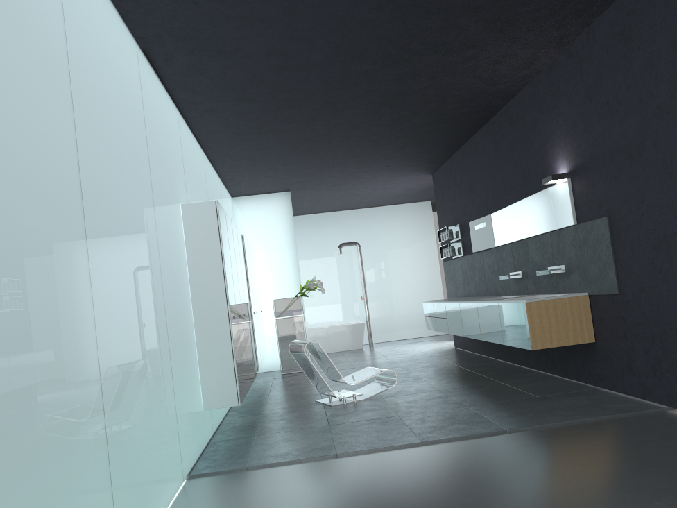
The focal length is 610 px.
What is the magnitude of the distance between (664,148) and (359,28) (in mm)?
2867

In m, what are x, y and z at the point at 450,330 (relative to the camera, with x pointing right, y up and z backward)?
(1.89, -1.30, -10.37)

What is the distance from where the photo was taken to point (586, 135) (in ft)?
21.6

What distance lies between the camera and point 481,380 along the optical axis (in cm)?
842

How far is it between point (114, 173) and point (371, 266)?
43.3ft

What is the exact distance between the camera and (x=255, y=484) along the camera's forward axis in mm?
4845

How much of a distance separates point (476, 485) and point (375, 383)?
447cm

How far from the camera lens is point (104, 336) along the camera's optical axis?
11.5 ft

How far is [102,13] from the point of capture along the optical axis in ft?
14.3

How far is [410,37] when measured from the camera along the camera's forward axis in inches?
237

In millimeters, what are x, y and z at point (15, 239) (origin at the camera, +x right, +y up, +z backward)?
(-1326, 61, -2527)

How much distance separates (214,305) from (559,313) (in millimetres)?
3804

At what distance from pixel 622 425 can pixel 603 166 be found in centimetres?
260

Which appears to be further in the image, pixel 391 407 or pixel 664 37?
pixel 391 407

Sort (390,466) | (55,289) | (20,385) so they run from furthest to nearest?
(390,466)
(55,289)
(20,385)

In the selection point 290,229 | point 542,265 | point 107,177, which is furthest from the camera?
point 290,229

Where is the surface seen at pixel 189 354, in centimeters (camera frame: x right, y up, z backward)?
(-148, -100, -610)

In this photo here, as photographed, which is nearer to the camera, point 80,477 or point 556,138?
point 80,477

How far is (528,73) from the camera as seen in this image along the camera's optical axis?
24.6 feet

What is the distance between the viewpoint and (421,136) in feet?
32.7

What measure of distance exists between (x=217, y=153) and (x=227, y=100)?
2.38 m

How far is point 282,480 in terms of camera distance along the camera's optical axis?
4.85m

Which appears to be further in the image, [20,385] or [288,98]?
[288,98]
